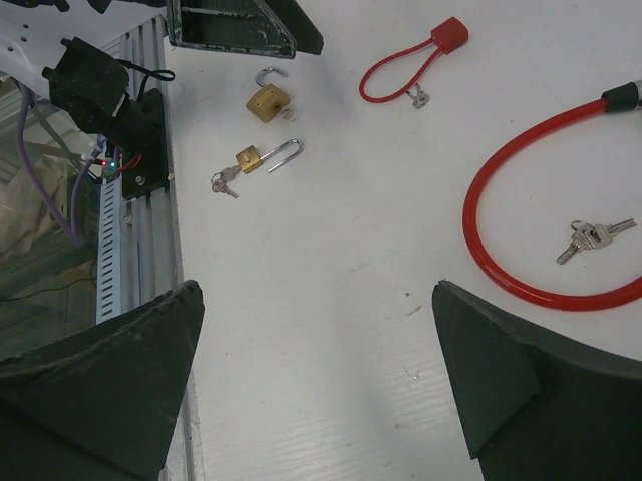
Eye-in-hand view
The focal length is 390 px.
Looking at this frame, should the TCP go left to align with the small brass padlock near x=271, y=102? Yes
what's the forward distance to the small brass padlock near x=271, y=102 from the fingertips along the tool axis 0.378m.
